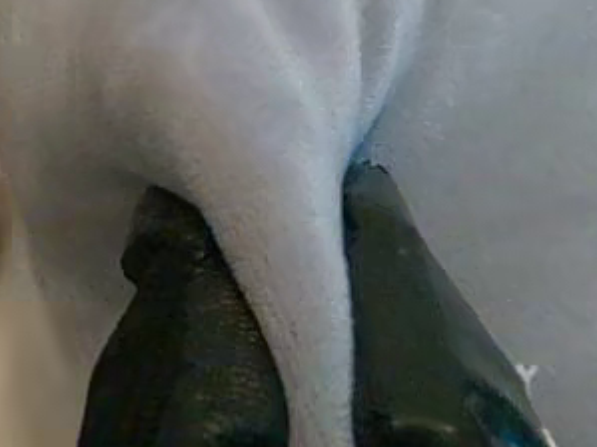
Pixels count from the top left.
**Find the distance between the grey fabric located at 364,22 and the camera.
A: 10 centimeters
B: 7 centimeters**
A

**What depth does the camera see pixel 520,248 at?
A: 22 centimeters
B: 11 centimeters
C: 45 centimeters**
B

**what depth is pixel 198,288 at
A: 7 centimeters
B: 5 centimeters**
A

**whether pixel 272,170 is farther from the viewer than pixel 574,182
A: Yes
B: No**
B

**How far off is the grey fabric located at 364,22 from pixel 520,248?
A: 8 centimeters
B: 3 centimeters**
B

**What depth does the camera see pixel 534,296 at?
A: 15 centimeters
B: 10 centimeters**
B

